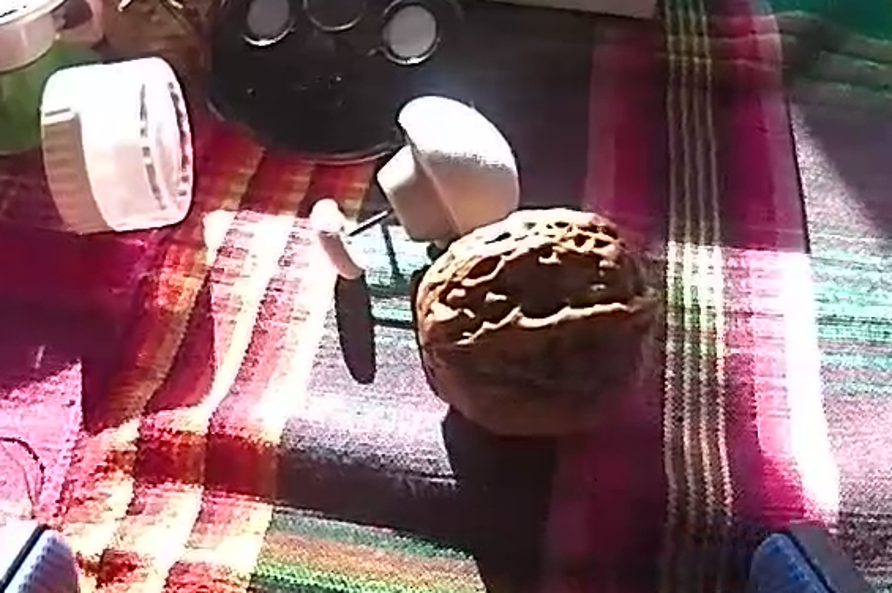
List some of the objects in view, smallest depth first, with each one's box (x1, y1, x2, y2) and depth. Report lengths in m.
brown walnut: [414, 210, 662, 437], 0.117 m
white plastic bottle cap: [39, 57, 194, 233], 0.143 m

